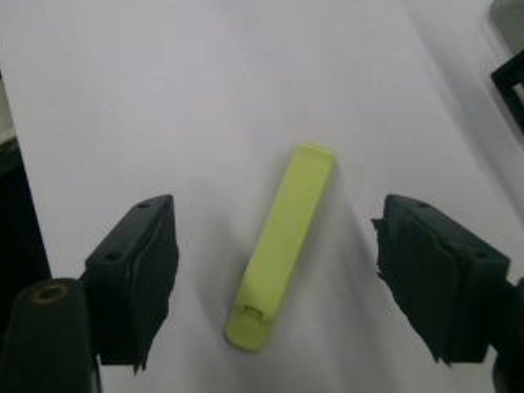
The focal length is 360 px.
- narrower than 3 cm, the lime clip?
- yep
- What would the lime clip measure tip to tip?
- 6.8 cm
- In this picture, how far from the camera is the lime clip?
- 10.9 cm
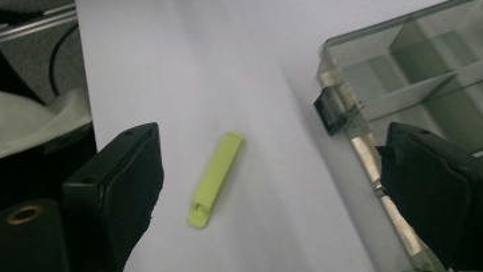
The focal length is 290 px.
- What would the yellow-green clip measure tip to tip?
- 6.8 cm
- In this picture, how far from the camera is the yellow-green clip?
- 19.2 cm
